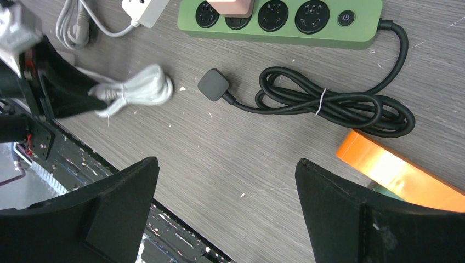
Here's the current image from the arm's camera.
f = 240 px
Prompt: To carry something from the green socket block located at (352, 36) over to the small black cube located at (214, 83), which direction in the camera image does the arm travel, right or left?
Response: Left

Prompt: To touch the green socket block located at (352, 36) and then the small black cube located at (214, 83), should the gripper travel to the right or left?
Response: Left

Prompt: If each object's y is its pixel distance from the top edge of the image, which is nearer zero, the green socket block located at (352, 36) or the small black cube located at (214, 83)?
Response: The green socket block

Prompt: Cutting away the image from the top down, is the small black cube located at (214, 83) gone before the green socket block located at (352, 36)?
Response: No

